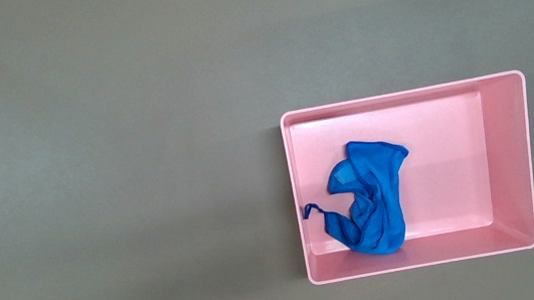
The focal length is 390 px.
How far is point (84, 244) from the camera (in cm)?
65.0
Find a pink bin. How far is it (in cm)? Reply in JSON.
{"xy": [466, 173], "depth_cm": 61.8}
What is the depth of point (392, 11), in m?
0.580
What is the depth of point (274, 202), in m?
0.632
